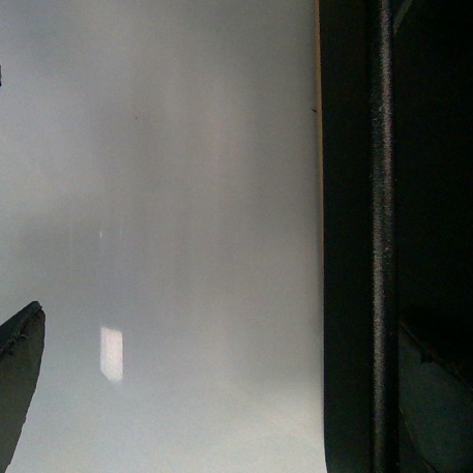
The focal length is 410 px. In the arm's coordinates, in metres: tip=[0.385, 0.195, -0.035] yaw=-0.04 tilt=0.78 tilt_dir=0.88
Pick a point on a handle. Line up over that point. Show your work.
Handle: pixel (382, 236)
Spot straight below the gripper: (67, 285)
Offset right in the image ~ 0.006 m
Offset up in the image ~ 0.019 m
Image right, in the arm's axes = (cos(yaw), sin(yaw)) = (cos(-0.04), sin(-0.04)) = (0.999, -0.040)
Image up, in the arm's axes = (-sin(yaw), cos(yaw)) = (0.040, 0.999)
Move = offset right * image right + offset up * image up = 0.006 * (0.999, -0.040) + 0.019 * (0.040, 0.999) = (0.007, 0.019) m
New position = tip + move = (0.385, 0.195) + (0.007, 0.019) = (0.392, 0.214) m
Length of the move = sqrt(0.007**2 + 0.019**2) = 0.02025 m
Lined up already (within 0.02 m)? 0.02025 >= 0.02, so no
